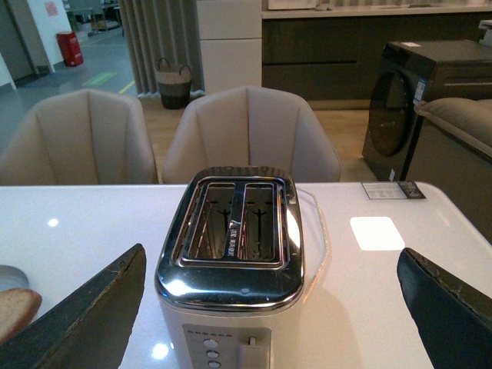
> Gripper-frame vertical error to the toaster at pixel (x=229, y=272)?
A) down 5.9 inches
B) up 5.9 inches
A
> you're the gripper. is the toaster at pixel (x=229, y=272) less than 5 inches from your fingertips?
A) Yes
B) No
B
